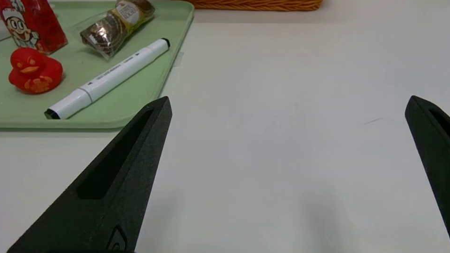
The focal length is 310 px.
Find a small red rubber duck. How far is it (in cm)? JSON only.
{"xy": [35, 75], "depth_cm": 28.5}
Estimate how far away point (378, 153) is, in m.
0.239
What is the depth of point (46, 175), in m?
0.227
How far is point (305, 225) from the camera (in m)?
0.196
